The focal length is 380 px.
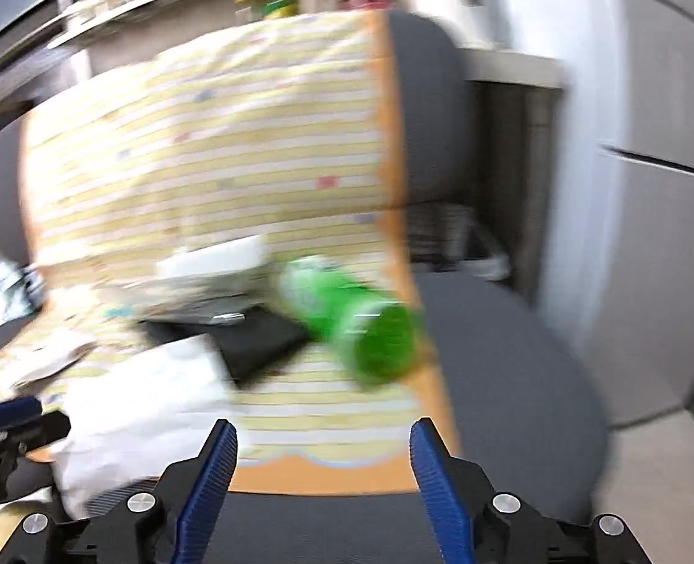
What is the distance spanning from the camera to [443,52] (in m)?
0.41

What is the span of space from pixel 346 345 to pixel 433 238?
280mm

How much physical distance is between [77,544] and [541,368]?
0.31 meters

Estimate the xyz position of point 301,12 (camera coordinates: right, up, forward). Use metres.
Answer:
(-0.089, 0.625, 0.711)

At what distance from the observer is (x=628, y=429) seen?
0.69 meters

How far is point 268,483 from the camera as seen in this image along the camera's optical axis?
0.21 meters

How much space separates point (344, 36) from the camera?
41.4cm

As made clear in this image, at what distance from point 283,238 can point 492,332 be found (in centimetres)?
28.3

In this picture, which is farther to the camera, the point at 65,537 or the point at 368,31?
the point at 368,31

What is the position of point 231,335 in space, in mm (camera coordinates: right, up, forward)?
(-100, -45, 318)

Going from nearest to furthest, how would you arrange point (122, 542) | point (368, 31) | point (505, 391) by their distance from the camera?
point (122, 542) → point (505, 391) → point (368, 31)

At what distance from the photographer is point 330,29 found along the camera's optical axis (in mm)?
413

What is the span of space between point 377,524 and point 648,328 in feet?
2.18

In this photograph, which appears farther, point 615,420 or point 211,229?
point 615,420

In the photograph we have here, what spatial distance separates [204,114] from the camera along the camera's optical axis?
41.8 centimetres

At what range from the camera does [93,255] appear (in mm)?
484

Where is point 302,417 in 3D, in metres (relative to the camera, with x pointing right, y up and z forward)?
(-0.031, -0.097, 0.262)

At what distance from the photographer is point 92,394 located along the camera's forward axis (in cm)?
28.0

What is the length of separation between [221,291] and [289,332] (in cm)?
7.6

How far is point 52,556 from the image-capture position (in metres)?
0.04

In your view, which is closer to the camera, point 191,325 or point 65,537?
point 65,537

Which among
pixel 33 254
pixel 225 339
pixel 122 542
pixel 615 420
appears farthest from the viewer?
pixel 615 420

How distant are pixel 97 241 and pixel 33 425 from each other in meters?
0.42
